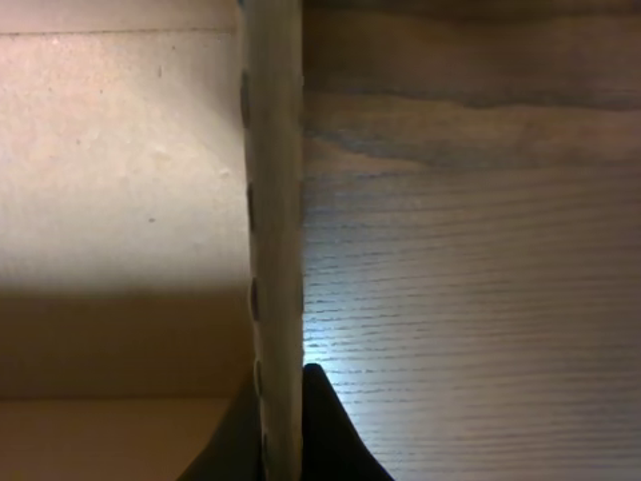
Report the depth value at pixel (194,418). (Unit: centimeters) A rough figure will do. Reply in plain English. The z-distance from the camera to pixel (194,418) is 16 centimeters.
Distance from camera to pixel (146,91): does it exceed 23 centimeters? no
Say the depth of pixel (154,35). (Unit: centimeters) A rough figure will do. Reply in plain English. The range from the camera to pixel (154,35) is 13 centimeters.
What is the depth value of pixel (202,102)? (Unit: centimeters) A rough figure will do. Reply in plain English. The z-distance from the camera to pixel (202,102) is 14 centimeters.
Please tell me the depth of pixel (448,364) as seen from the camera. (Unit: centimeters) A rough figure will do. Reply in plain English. Looking through the camera, pixel (448,364) is about 18 centimeters away.
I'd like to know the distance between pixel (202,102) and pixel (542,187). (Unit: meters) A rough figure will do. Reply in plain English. The straight-line distance between pixel (202,102) and pixel (542,187) is 0.12 meters.
